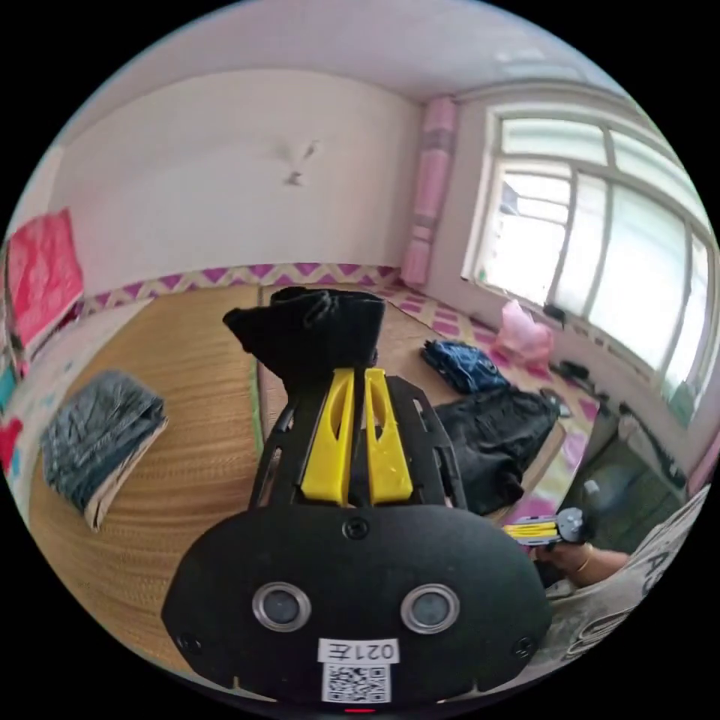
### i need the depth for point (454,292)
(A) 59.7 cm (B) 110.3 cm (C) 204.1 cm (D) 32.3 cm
(C) 204.1 cm

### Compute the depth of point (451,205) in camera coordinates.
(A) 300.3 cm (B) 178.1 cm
(B) 178.1 cm

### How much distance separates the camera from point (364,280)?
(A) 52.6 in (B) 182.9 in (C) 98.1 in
(C) 98.1 in

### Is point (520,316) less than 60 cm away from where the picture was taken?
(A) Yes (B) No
(B) No

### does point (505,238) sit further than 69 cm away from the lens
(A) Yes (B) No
(A) Yes

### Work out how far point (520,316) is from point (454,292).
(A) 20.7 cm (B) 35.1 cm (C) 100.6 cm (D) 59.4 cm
(C) 100.6 cm

